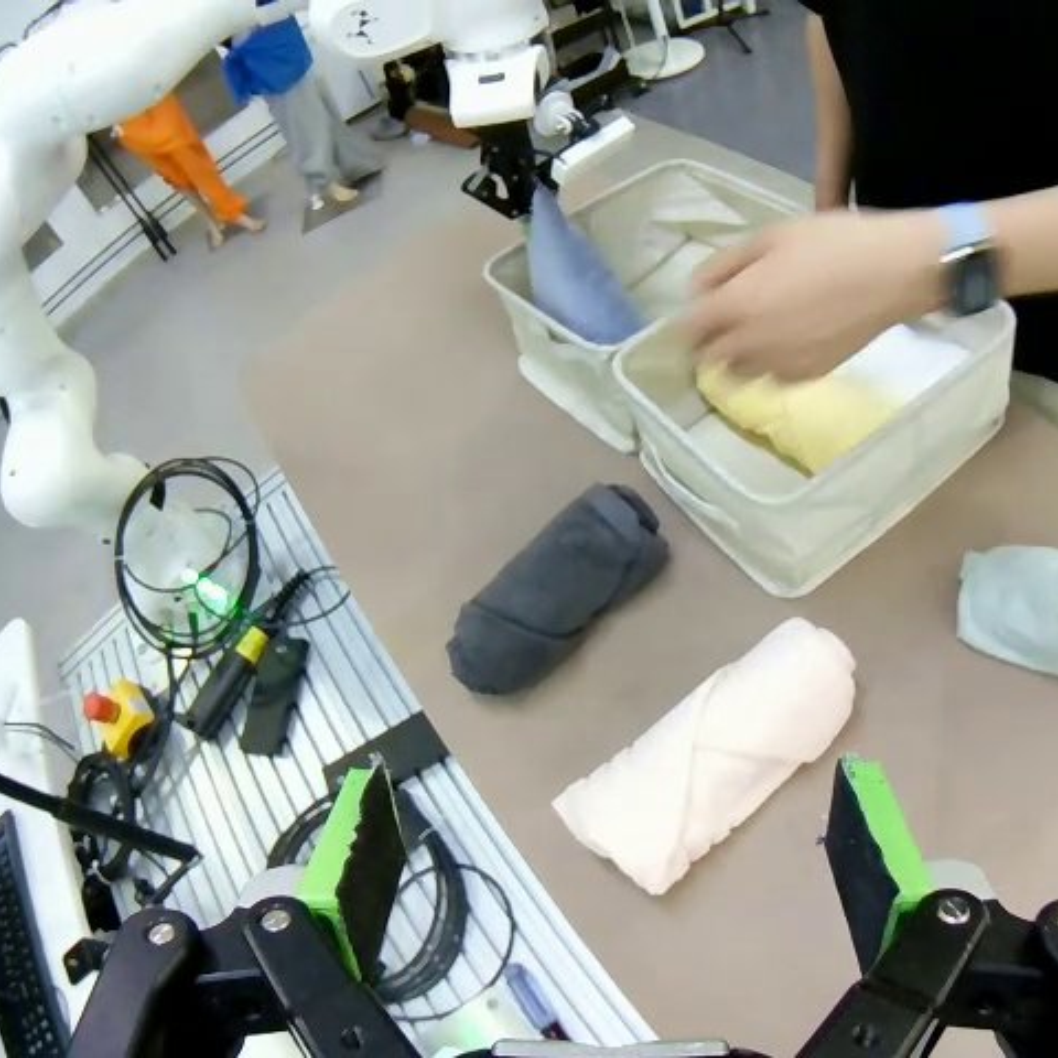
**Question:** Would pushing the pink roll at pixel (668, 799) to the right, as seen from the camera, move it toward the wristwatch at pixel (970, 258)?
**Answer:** yes

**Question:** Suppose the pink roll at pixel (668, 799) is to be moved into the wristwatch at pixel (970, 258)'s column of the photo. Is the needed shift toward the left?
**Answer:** no

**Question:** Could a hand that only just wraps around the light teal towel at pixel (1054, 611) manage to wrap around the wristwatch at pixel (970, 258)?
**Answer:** yes

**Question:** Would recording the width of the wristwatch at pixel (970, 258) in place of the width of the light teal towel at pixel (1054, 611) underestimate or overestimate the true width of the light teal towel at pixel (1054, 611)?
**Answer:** underestimate

